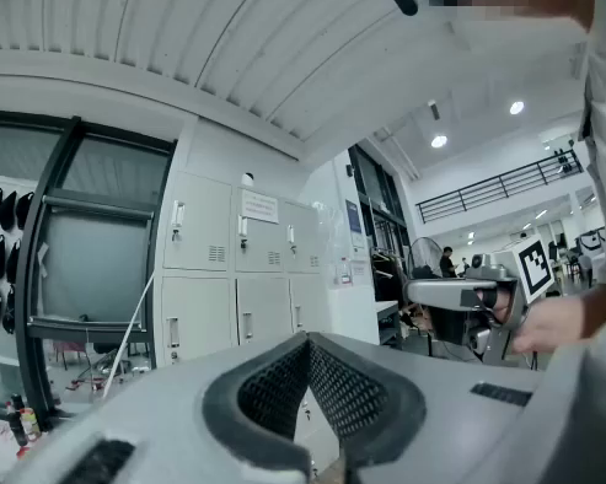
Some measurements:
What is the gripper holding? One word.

Nothing

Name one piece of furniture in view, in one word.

Lockers

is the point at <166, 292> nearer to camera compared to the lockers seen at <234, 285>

yes

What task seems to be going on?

Moving hand-held grippers near cabinets

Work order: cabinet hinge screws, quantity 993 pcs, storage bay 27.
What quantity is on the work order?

The work order lists 993 pcs.

